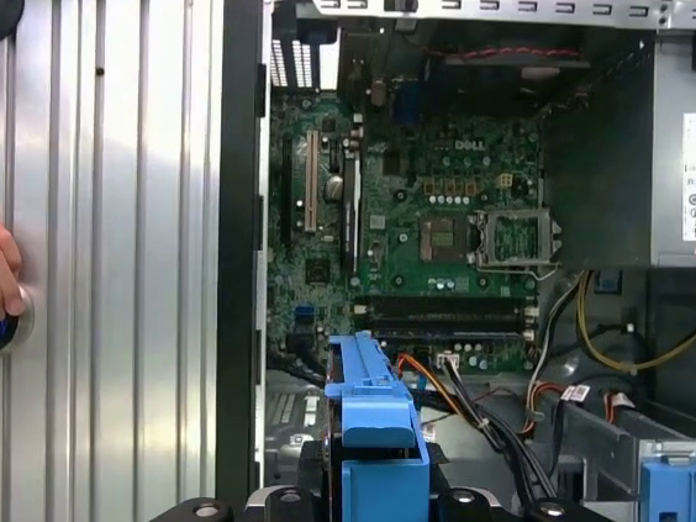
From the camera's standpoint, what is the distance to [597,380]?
1.408 feet

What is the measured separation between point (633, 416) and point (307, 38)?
1.166 feet

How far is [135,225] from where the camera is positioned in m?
0.444

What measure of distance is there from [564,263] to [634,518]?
19.2 cm

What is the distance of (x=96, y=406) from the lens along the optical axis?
0.437 metres

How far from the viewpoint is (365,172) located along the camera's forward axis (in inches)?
17.15

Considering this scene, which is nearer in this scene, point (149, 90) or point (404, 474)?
point (404, 474)

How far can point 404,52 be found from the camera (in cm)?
33.6

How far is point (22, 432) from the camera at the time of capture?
431 millimetres

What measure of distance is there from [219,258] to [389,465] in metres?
0.180

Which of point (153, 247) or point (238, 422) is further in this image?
point (153, 247)

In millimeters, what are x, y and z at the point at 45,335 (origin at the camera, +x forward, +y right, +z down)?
(436, -277, 68)

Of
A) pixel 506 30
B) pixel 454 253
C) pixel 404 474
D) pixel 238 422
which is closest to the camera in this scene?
pixel 404 474

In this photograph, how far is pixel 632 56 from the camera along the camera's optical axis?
323 millimetres

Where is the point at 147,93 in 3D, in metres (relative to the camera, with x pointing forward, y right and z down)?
(0.449, -0.185, -0.155)

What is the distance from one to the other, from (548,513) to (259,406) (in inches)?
7.75

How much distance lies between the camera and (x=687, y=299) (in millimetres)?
401

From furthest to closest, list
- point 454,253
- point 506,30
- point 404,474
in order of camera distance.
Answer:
point 454,253 > point 506,30 > point 404,474

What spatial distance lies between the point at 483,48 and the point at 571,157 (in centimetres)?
14.8

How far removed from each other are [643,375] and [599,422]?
5.31 inches

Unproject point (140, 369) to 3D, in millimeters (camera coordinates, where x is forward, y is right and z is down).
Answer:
(440, -191, 100)

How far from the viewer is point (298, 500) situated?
0.352 ft

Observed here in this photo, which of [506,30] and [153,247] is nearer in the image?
[506,30]
